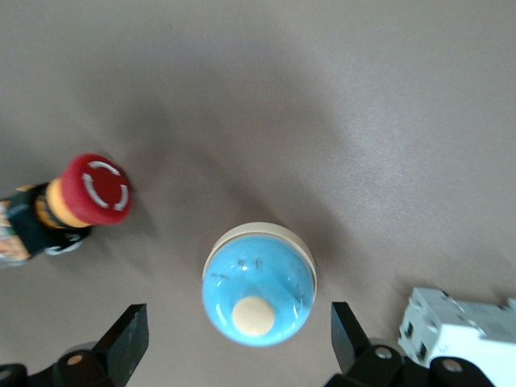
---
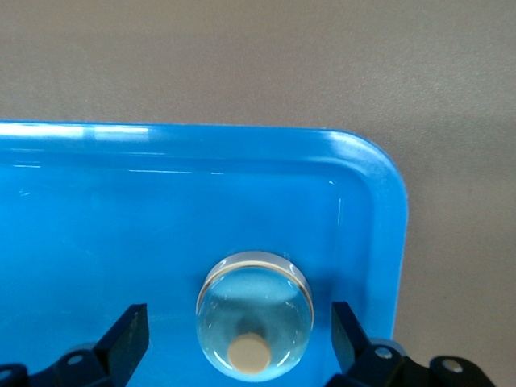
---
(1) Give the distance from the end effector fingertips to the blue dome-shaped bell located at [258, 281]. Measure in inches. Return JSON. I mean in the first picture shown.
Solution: {"result_in": 1.2}
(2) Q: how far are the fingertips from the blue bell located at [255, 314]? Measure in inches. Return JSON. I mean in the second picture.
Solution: {"result_in": 0.9}
